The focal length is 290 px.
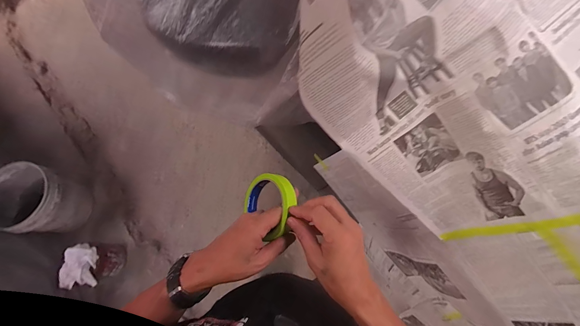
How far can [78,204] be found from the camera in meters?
1.29

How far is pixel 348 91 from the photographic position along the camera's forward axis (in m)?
0.40

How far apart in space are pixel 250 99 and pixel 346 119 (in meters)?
0.20

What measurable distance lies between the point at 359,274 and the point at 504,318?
16.83 inches

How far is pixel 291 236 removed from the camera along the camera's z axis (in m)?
0.39

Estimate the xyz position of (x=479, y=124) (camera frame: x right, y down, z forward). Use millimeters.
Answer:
(261, -53, 394)

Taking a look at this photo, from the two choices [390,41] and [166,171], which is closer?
[390,41]

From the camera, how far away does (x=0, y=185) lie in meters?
1.11

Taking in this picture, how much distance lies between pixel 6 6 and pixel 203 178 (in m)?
1.56

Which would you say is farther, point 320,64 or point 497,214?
point 497,214

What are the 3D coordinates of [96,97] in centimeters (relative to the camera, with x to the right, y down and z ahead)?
(-107.9, -36.7, 159.3)

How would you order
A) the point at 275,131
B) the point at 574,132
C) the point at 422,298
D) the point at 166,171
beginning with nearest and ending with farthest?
the point at 574,132, the point at 422,298, the point at 275,131, the point at 166,171

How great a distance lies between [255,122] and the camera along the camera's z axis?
1.875 feet

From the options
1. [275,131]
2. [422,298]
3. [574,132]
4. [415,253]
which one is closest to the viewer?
[574,132]

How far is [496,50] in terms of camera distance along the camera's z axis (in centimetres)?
36.0

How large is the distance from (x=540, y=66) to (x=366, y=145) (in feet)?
0.78

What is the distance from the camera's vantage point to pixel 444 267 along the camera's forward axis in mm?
587

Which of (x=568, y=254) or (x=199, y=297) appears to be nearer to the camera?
(x=199, y=297)

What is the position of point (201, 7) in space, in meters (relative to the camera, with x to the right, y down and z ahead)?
(-0.126, -0.221, 0.408)

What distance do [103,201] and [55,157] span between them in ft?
1.09

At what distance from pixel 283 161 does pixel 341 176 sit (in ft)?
2.89

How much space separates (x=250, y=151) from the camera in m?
1.57

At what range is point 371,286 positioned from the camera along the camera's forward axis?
1.080 feet
